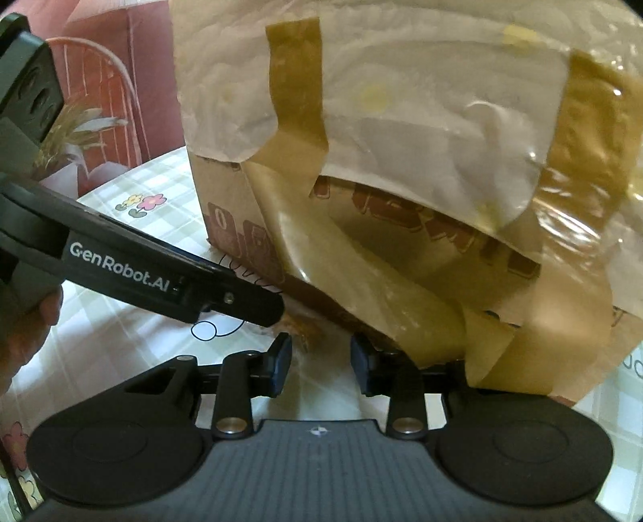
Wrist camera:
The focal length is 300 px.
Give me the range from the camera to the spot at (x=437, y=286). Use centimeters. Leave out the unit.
11.6
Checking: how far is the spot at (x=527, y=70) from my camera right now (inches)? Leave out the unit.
2.1
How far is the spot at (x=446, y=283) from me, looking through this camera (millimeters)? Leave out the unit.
113
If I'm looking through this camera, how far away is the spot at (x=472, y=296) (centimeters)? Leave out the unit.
10.7
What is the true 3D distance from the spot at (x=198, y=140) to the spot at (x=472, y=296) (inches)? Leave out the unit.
7.0
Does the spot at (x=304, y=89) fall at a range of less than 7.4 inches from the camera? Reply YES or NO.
YES
